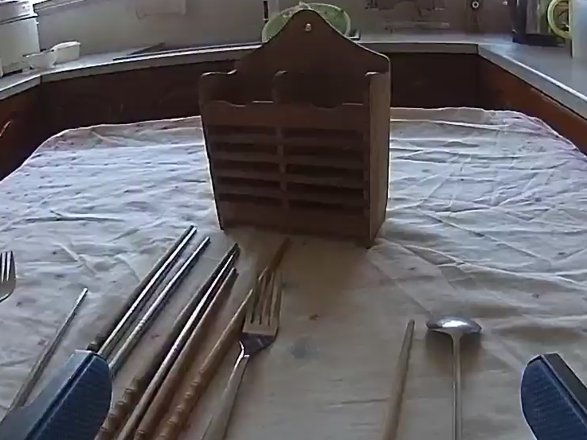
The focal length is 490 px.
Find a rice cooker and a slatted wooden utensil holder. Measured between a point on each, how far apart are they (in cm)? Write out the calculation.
Rice cooker: pixel (9, 24), depth ≈ 156.9 cm
Slatted wooden utensil holder: pixel (297, 121), depth ≈ 37.5 cm
Offset in the image plane ≈ 137.3 cm
Depth offset = 156.9 − 37.5 = 119.4 cm
Total distance = √(offset in the image plane² + depth offset²) = √(137.3² + 119.4²) = 182.0 cm
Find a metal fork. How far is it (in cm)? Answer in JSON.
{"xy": [1, 282], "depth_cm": 35.9}
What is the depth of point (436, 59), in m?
1.341
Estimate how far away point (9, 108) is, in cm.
131.7
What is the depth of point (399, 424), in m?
0.230
